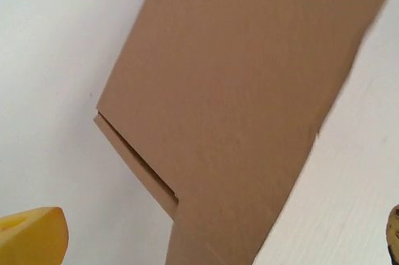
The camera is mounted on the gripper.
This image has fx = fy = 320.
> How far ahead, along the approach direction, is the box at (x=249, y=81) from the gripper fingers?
About 4.3 cm.
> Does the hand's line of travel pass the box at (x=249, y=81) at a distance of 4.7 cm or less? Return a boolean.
true
